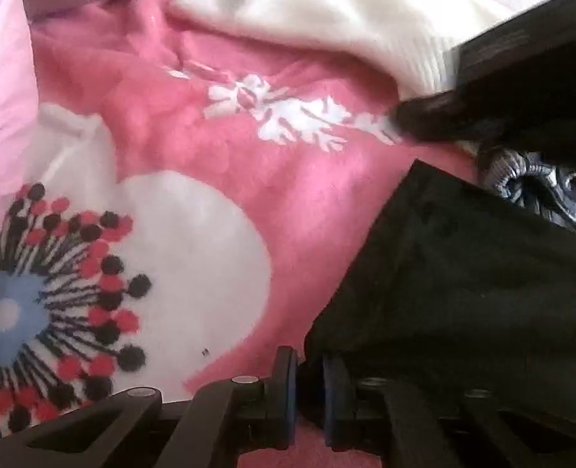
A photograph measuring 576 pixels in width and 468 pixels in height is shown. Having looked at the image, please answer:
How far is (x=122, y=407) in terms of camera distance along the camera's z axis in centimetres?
8.8

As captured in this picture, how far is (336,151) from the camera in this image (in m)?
0.256

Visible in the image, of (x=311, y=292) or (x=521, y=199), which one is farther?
(x=521, y=199)

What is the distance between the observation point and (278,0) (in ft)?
1.053

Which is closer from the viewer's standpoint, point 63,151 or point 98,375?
point 98,375

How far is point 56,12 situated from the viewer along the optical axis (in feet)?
1.093

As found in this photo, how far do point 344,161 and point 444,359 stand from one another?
4.75 inches

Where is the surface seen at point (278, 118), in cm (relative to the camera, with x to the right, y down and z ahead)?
(-0.6, -6.5, 26.3)

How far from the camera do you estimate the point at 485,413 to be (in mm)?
83

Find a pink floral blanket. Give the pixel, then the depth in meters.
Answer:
[191, 160], 0.229 meters

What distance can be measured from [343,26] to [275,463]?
266mm

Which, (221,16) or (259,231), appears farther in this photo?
(221,16)

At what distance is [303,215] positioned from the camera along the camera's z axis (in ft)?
0.711

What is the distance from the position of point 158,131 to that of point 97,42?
0.125 metres

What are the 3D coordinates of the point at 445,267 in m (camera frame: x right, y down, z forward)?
(0.070, 0.015, 0.204)

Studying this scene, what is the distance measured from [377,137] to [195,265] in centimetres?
14.0

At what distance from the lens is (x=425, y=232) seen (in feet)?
0.713

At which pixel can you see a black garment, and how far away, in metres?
(465, 275), 0.202 metres

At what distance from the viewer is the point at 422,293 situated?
0.637 ft
